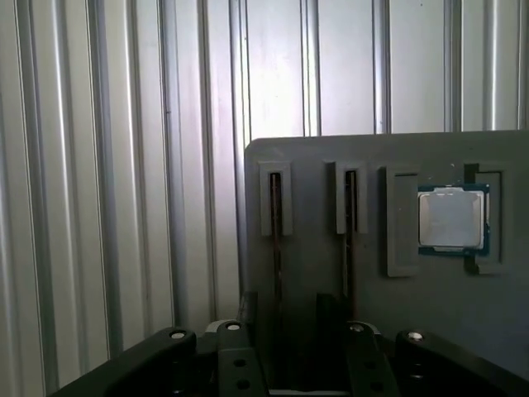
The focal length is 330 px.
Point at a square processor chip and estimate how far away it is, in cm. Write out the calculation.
Pixel: (452, 210)
Endpoints: (453, 185), (453, 255)
Span in pixels = 255 − 185 = 70 px
Physical span ≈ 3.7 cm
Depth = focal length × physical span / span in pixels = 330 × 3.7 / 70 = 17.4 cm
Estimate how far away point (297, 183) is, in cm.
17.3
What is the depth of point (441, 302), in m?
0.178
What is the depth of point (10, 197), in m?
0.186
